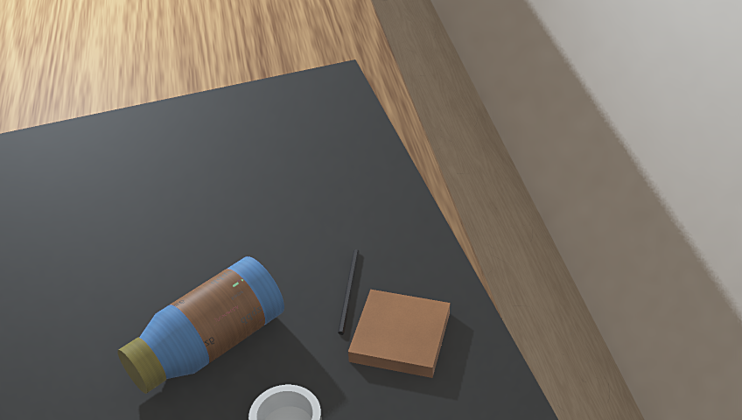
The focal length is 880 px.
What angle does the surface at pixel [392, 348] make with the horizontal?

0 degrees.

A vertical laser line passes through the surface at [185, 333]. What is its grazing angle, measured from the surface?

55 degrees.

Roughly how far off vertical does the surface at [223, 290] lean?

80 degrees.

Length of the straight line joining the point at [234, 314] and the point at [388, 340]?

3.7 in.

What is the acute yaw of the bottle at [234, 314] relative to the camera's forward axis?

49 degrees.

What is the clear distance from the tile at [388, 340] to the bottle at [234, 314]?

1.8 in.

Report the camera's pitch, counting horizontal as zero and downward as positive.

42 degrees.

